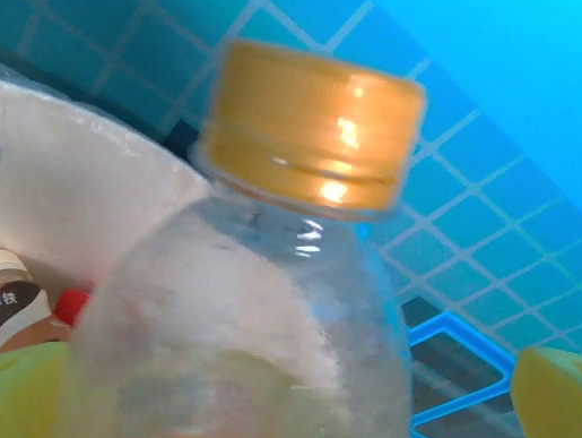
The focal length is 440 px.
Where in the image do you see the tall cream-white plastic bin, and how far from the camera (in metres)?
(62, 178), 0.200 metres

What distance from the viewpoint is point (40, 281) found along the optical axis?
24.0cm

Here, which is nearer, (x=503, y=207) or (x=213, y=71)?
(x=213, y=71)

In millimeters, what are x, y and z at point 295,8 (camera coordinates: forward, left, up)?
(189, -2, 92)

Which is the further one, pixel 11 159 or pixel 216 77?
pixel 216 77

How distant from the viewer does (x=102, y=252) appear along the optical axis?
0.23 meters

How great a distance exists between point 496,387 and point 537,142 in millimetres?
237

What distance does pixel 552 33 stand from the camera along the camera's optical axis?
7.29 inches

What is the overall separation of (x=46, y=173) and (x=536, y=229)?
0.859 feet

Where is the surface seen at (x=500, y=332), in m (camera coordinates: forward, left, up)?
(0.321, -0.152, -0.082)

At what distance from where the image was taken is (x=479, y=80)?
0.20 metres

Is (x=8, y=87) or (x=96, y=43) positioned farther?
(x=96, y=43)

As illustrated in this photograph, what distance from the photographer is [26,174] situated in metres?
0.20

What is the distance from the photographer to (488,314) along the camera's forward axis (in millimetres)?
309

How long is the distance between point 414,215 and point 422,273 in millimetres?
51

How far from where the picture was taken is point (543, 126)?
0.21 meters

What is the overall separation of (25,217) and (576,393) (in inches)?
8.87

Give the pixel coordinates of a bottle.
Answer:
[255, 308]

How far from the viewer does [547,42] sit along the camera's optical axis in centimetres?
18.8
